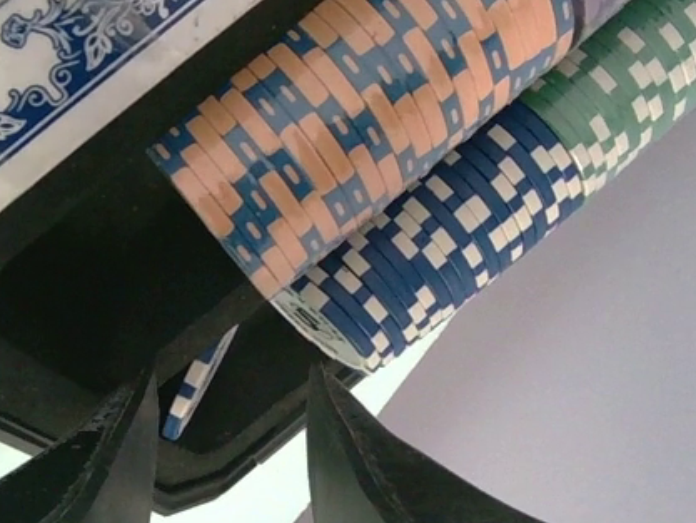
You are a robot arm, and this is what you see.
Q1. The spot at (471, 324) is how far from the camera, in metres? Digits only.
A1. 0.381

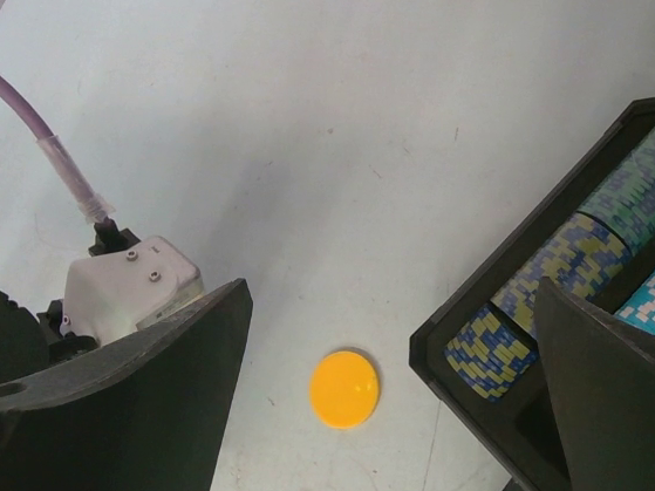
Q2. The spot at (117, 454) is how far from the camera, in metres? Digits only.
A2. 0.084

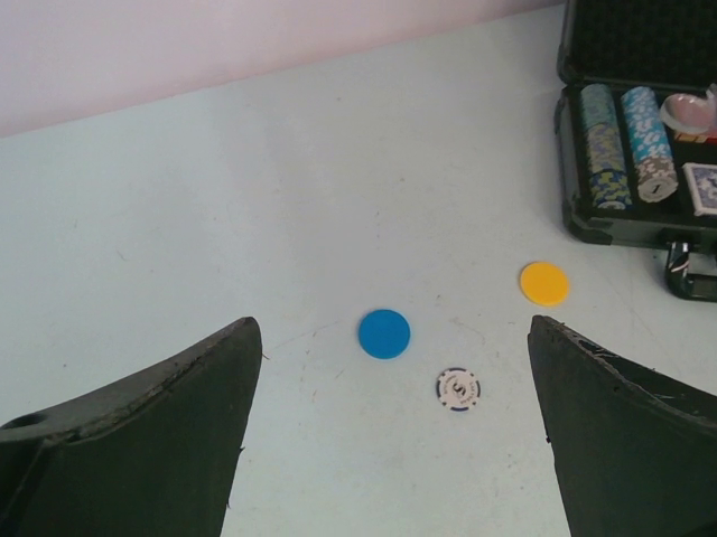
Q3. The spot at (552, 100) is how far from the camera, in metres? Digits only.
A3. 0.624

